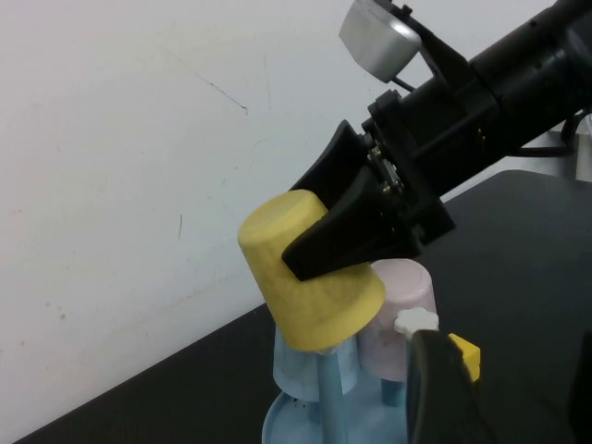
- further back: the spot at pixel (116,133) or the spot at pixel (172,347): the spot at pixel (172,347)
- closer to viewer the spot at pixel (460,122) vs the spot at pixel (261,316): the spot at pixel (460,122)
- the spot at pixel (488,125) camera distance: 29.9 cm
